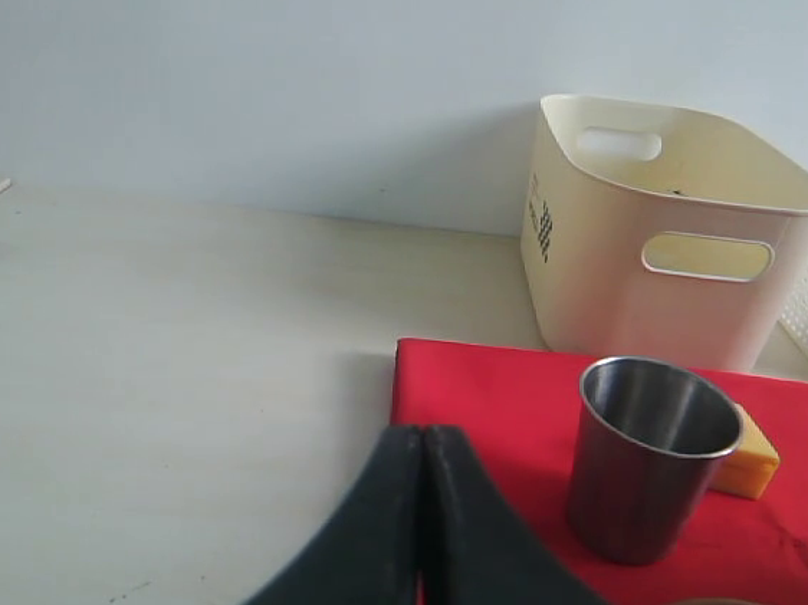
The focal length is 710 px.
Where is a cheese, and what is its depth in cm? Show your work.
Location: (748, 460)
Endpoints: (738, 496), (758, 427)
Size in the image = sqrt((758 - 738)^2 + (496 - 427)^2) = 72 px
Actual size ≈ 4.0 cm
Distance from the camera = focal length * actual size / size in the image = 710 * 4.0 / 72 = 39.4 cm
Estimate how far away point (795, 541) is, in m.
0.373
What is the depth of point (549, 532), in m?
0.359
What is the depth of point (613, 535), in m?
0.340
